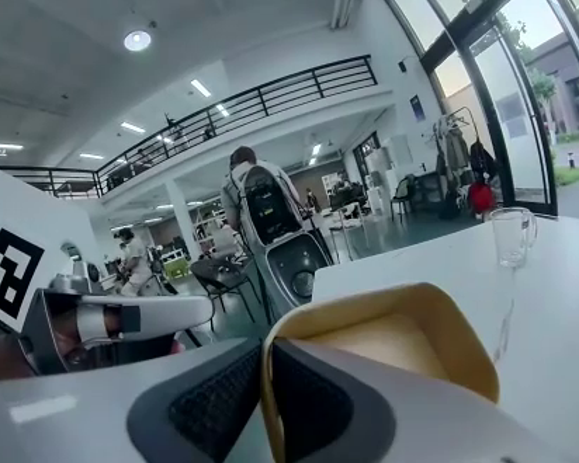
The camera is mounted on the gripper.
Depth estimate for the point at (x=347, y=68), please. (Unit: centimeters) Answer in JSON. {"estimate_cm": 411.0}
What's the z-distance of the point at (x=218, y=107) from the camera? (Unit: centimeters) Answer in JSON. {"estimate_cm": 447.7}
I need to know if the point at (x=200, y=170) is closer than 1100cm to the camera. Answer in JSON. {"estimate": true}
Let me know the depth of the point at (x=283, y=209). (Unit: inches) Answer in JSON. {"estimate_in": 50.3}
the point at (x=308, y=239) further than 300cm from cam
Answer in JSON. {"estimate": false}
